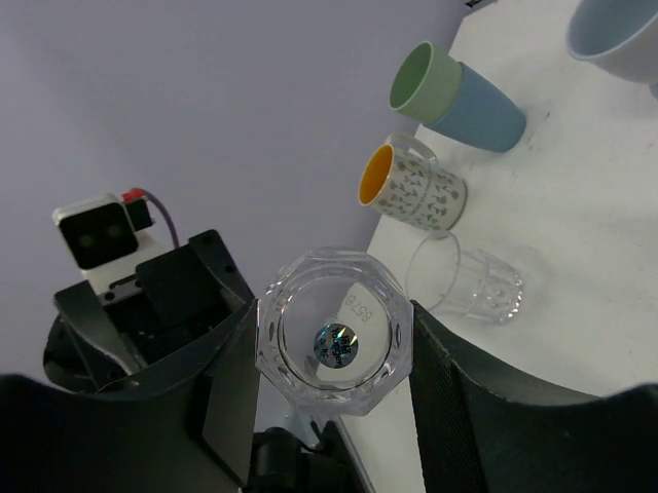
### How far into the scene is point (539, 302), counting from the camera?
about 14.8 in

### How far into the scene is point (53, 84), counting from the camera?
about 23.2 in

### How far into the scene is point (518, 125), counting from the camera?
about 18.3 in

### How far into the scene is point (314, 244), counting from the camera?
about 30.3 in

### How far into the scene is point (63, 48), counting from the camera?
about 22.9 in

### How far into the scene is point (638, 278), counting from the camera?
about 11.9 in

